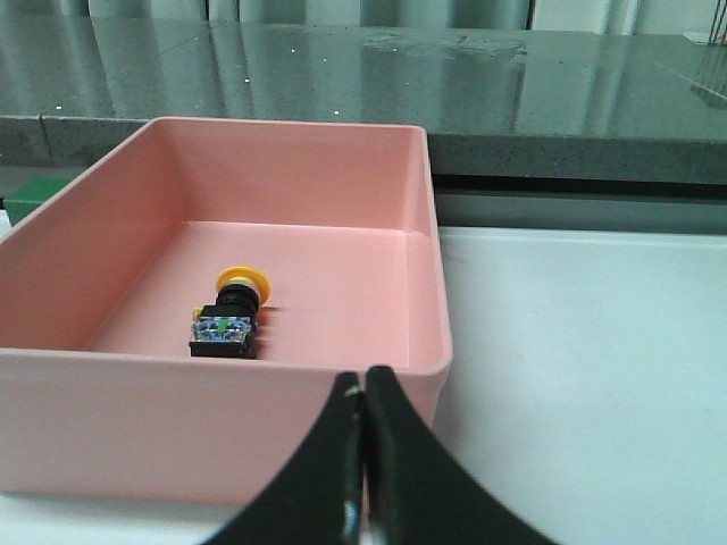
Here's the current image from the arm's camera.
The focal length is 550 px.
Estimate how far the button at pixel column 232, row 312 lies from the point at column 593, row 418 in the physical scene.
(1) 61 centimeters
(2) 14 centimeters
(3) 37 centimeters
(4) 23 centimeters
-> (4) 23 centimeters
In terms of depth, which comes first from the camera: the point at column 669, row 217 or the button at pixel column 232, row 312?
(1) the button at pixel column 232, row 312
(2) the point at column 669, row 217
-> (1) the button at pixel column 232, row 312
What is the distance between the camera and the point at column 593, row 418?
(1) 133 centimeters
(2) 33 centimeters
(3) 66 centimeters
(4) 16 centimeters
-> (2) 33 centimeters
